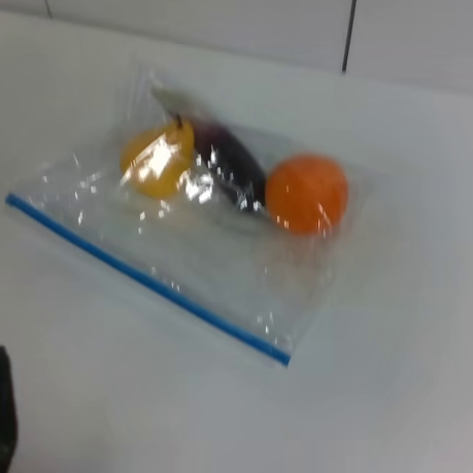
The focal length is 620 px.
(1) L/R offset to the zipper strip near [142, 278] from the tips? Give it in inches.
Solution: The sideways correction needed to align the end effector with the zipper strip near [142, 278] is 3.2 inches to the left.
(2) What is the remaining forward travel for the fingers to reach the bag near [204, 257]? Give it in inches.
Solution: The remaining forward travel before the fingers are even with the bag near [204, 257] is 16.0 inches.
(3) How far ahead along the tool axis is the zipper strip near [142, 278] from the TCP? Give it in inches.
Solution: For the fingertips to be even with the zipper strip near [142, 278], the arm must advance 14.9 inches.
